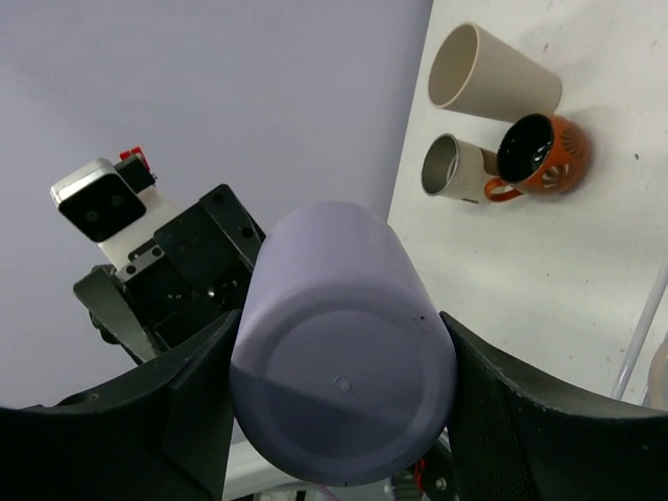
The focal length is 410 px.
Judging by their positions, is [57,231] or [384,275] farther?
[57,231]

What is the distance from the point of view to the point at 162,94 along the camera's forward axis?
66.1cm

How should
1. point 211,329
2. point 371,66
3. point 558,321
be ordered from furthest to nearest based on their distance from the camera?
1. point 371,66
2. point 558,321
3. point 211,329

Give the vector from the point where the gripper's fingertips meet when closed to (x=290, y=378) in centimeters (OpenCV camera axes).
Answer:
(-1.1, 1.2, -4.7)

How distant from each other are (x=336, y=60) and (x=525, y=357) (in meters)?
0.60

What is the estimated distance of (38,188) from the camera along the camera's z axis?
0.63 meters

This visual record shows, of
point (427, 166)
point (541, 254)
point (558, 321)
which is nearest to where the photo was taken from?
point (558, 321)

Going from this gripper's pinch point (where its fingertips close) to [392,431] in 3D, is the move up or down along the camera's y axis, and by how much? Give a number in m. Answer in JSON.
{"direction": "down", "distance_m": 0.028}

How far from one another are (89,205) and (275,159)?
508 millimetres

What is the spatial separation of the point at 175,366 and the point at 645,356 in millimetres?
380

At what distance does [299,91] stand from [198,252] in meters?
0.55

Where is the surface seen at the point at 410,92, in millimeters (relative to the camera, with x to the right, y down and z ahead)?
(135, -324, 806)

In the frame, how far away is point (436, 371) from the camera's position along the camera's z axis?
104 mm

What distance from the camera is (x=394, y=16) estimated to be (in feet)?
2.52

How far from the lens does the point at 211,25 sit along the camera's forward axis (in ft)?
2.19

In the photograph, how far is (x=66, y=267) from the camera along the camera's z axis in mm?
658

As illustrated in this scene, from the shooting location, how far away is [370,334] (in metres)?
0.10

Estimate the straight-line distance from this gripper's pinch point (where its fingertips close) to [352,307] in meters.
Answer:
0.05

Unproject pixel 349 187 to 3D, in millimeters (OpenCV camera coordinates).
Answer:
(13, -135, 799)

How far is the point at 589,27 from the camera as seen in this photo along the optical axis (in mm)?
427

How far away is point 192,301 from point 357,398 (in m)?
0.20

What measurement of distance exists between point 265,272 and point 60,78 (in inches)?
27.11

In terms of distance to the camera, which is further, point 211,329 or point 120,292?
point 120,292

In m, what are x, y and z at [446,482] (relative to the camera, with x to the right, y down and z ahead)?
(0.129, 0.281, 0.506)

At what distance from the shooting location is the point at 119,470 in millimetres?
61

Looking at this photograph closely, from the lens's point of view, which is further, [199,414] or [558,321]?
[558,321]

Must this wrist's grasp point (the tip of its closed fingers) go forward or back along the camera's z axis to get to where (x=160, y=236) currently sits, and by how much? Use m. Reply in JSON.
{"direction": "forward", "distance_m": 0.117}
